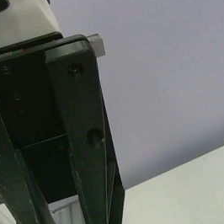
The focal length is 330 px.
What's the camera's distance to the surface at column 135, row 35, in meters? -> Around 0.708m.
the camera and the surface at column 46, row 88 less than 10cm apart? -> no
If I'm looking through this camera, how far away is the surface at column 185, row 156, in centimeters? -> About 86.4cm.
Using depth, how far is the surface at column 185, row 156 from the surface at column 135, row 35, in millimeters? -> I get 346mm.
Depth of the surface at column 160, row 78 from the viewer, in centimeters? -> About 76.1cm from the camera.
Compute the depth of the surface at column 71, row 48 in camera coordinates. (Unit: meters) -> Maybe 0.136m.
